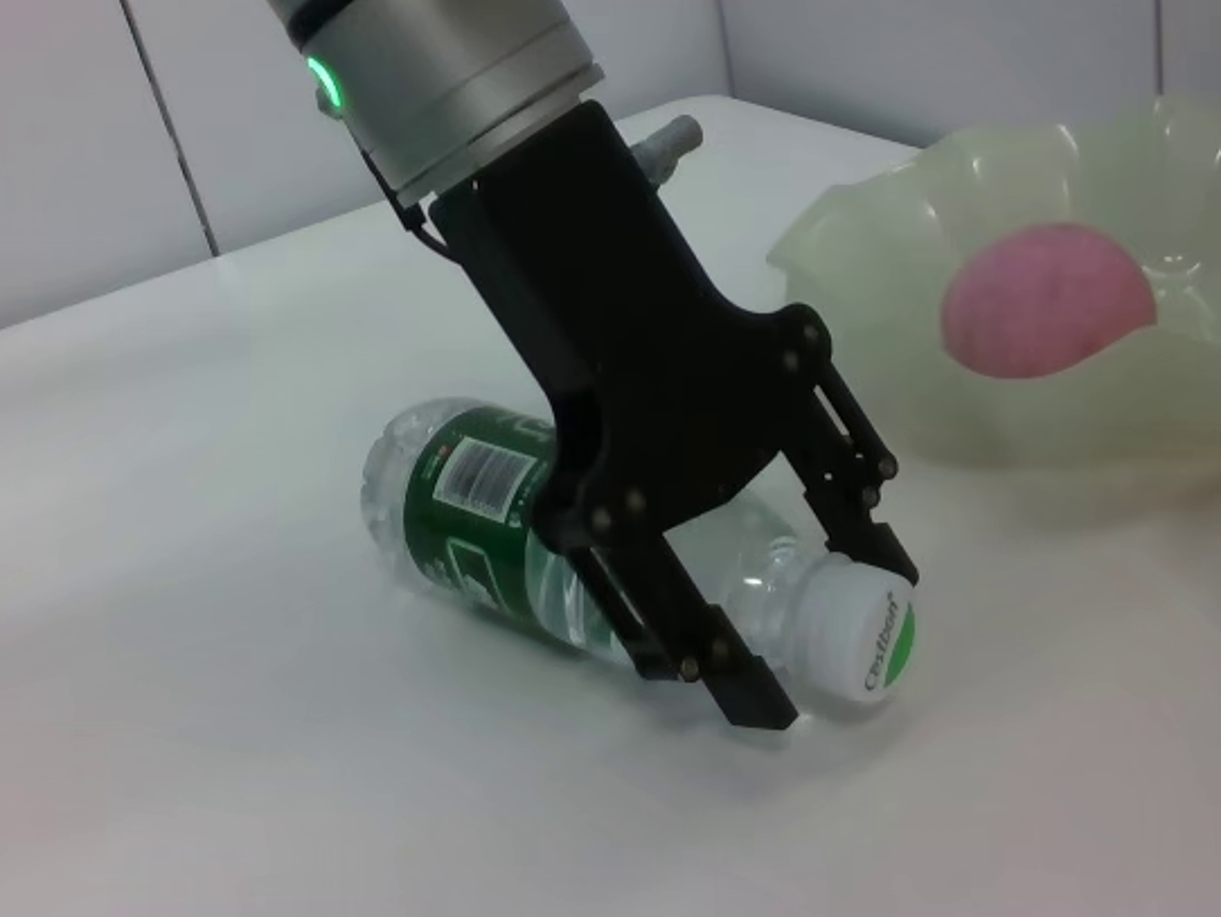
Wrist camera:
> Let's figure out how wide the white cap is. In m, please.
about 0.028 m
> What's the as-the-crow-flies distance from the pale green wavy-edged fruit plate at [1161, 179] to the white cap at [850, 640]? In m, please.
about 0.298 m
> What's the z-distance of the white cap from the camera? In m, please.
about 0.323 m
